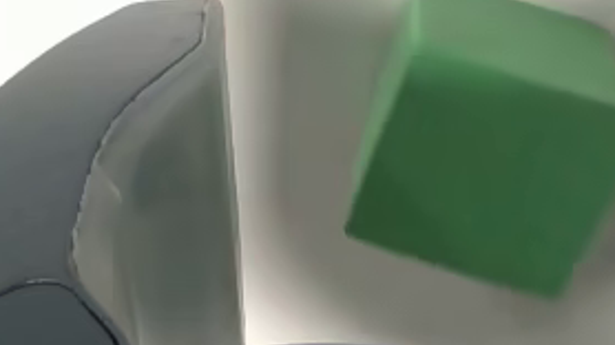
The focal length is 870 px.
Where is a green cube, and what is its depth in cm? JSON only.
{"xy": [492, 138], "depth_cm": 14.4}
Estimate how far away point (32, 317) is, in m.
0.074
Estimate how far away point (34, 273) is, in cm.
7.8
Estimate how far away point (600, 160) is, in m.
0.142
